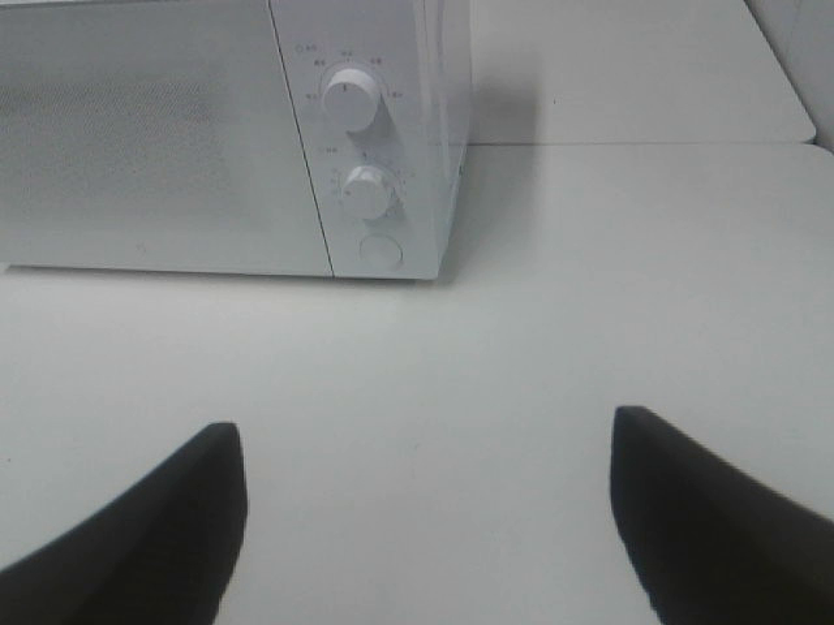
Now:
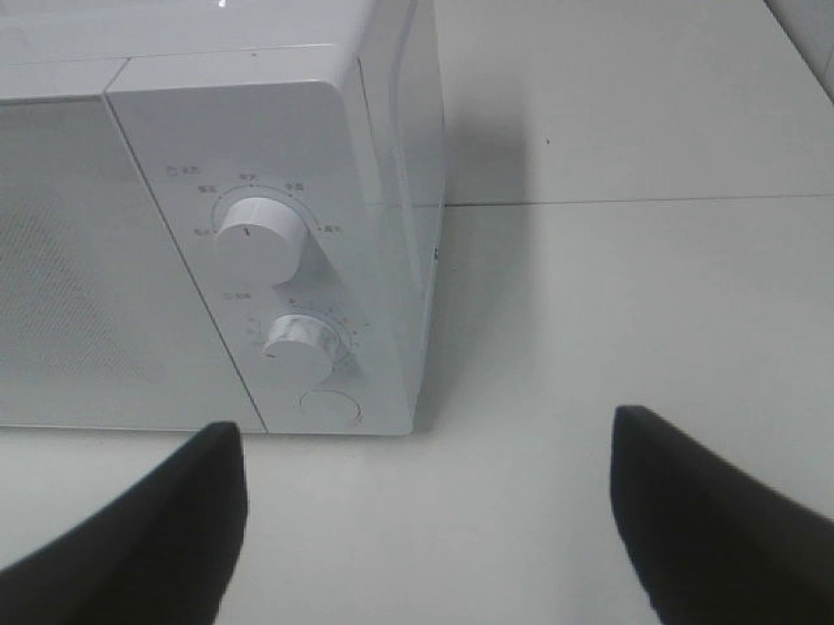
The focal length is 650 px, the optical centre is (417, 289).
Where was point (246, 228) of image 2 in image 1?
[345, 85]
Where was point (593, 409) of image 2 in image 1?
[574, 272]
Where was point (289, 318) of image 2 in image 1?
[362, 168]
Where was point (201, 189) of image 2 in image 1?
[315, 62]
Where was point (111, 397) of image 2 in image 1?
[223, 241]
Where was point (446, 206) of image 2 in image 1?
[469, 145]
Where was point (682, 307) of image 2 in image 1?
[648, 212]
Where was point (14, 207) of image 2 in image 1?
[189, 75]
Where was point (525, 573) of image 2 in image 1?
[516, 361]
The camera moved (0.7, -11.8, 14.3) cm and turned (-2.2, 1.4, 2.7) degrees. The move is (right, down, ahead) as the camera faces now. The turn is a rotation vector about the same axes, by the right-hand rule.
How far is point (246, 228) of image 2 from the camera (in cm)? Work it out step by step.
In image 1: (345, 85)
Lens distortion: small
With the camera's turn undone = (345, 85) rotated by (2.2, -1.4, -2.7) degrees = (318, 61)
Disparity in y = 61 − 228 = -167 px
Pixels from centre = 61 − 289 = -228 px
Depth = (focal length × move down − pixels from centre × move ahead) ÷ disparity = (650 × (-11.8) − (-228) × 14.3) ÷ (-167) = (-7670 − (-3260.4)) ÷ (-167) = -4409.6 ÷ (-167) = 26.4 cm
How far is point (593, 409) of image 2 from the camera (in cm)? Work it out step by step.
In image 1: (574, 272)
Lens distortion: small
With the camera's turn undone = (574, 272) rotated by (2.2, -1.4, -2.7) degrees = (556, 240)
Disparity in y = 240 − 409 = -169 px
Pixels from centre = 240 − 289 = -49 px
Depth = (focal length × move down − pixels from centre × move ahead) ÷ disparity = (650 × (-11.8) − (-49) × 14.3) ÷ (-169) = (-7670 − (-700.7)) ÷ (-169) = -6969.3 ÷ (-169) = 41.2 cm
